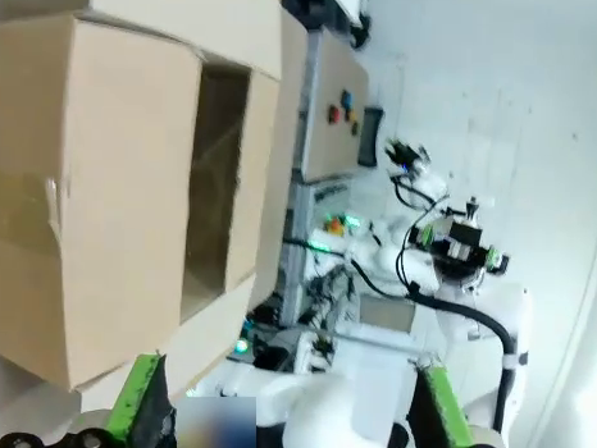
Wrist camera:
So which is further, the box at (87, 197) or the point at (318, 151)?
The point at (318, 151)
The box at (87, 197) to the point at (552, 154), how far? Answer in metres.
3.29 m
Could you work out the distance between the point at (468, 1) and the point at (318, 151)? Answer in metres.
1.88 m
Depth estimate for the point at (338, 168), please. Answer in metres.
2.28 m
